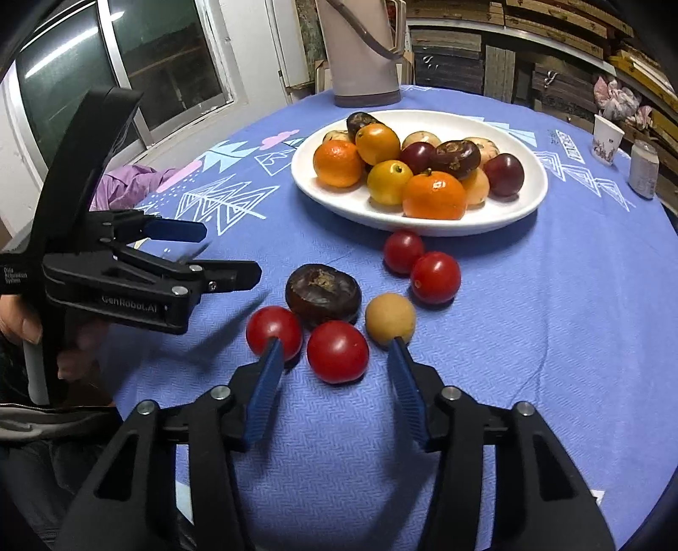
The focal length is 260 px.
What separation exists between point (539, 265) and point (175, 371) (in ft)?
0.89

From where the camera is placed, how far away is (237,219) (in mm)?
247

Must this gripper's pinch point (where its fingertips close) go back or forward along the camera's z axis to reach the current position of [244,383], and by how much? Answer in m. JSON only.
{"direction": "back", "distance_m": 0.048}

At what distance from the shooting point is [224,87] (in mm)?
1079

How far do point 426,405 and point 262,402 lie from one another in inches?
2.12

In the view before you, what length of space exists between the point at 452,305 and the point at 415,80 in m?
1.52

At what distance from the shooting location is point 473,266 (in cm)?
16.3

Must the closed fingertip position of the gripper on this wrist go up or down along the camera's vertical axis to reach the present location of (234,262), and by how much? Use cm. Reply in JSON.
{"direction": "up", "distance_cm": 4.6}

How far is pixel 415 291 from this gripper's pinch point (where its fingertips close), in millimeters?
56

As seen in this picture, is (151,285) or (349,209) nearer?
(151,285)

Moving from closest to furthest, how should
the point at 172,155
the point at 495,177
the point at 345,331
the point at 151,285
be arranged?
1. the point at 151,285
2. the point at 345,331
3. the point at 495,177
4. the point at 172,155

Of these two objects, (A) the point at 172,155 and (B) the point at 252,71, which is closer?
(A) the point at 172,155

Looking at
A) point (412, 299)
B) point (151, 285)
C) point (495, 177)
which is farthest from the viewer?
point (495, 177)

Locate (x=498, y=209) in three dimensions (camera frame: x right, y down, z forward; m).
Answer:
(0.138, -0.059, 0.184)

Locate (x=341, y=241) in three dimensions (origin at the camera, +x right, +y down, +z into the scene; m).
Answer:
(0.005, -0.029, 0.199)

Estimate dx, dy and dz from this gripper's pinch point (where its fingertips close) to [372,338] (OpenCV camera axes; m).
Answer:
(0.020, -0.003, 0.014)

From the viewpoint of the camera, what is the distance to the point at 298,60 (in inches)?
48.04

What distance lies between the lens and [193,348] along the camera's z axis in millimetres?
157

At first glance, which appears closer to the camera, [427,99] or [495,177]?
[495,177]

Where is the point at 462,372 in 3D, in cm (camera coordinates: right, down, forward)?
(6.8, 5.0, 12.0)

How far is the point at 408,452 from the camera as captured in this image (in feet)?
0.33

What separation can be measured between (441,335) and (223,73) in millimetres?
1626

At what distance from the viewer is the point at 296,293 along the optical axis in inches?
5.46

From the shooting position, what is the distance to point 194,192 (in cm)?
32.3

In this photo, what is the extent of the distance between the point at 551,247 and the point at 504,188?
0.07 m

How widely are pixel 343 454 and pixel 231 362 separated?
0.09 meters

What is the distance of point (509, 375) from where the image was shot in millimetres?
112
